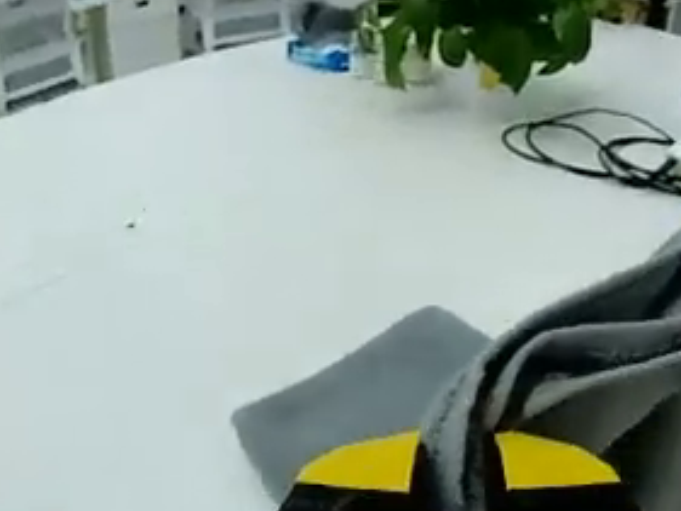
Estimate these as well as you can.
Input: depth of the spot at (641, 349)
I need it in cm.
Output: The spot at (641, 349) sits about 12.0 centimetres away.
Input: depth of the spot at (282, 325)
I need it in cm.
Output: The spot at (282, 325) sits about 39.9 centimetres away.
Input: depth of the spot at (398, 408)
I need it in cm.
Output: The spot at (398, 408) sits about 30.0 centimetres away.
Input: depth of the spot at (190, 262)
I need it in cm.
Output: The spot at (190, 262) sits about 46.8 centimetres away.
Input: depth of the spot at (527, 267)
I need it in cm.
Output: The spot at (527, 267) sits about 43.4 centimetres away.
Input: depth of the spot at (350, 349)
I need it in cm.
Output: The spot at (350, 349) sits about 37.3 centimetres away.
